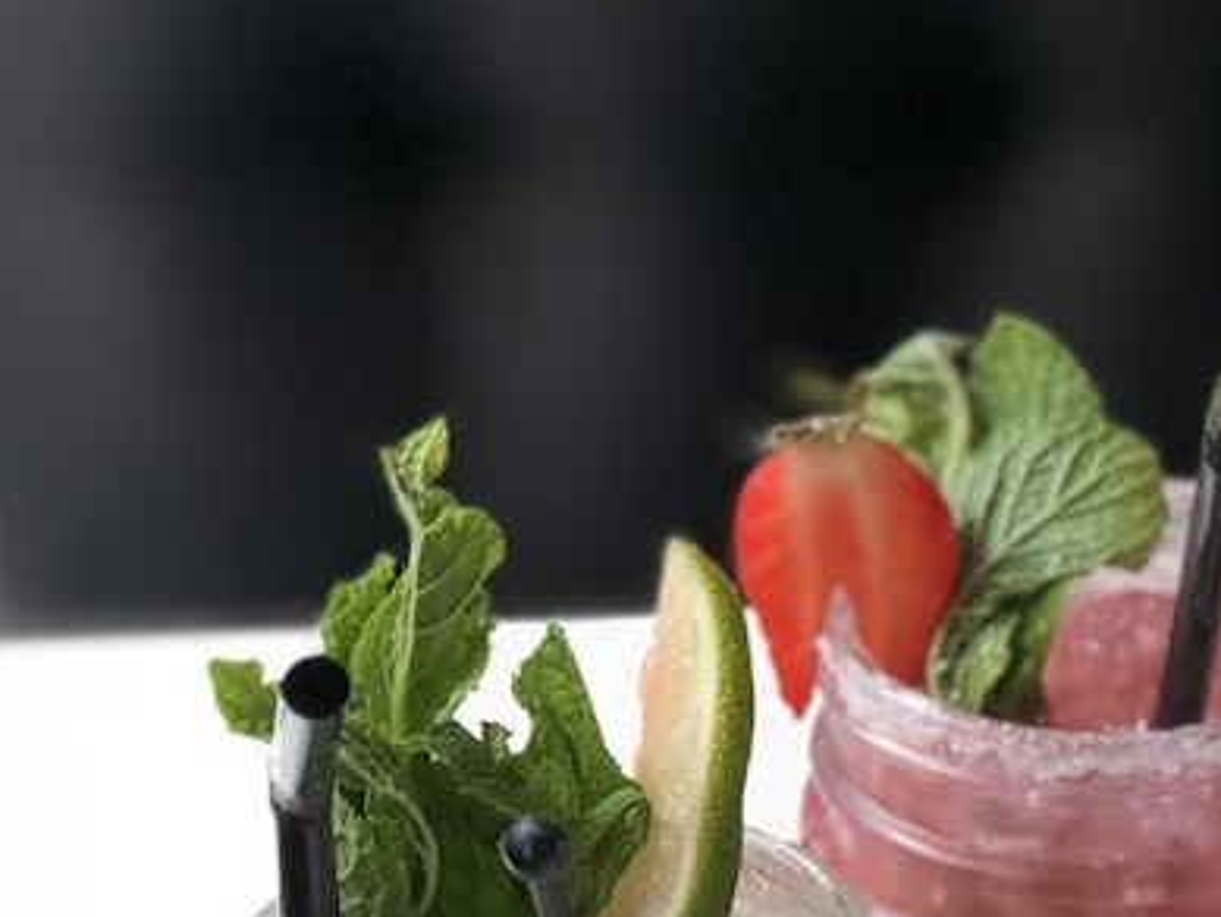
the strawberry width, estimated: 1.0 in
